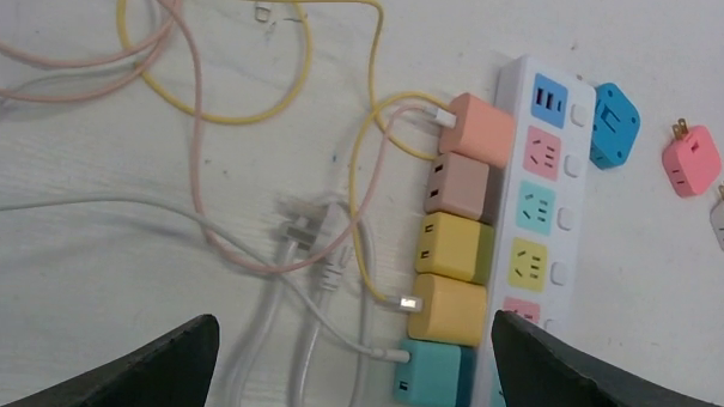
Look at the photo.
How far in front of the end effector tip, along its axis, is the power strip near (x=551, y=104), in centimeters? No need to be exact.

22 centimeters

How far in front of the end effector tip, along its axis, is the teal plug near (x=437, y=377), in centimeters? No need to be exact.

5 centimeters

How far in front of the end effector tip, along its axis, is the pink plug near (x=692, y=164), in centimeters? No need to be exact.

27 centimeters

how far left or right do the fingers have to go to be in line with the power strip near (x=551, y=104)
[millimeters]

right: 135 millimeters

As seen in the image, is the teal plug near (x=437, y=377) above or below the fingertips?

below

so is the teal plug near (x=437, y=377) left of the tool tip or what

no

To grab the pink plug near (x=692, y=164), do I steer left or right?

right

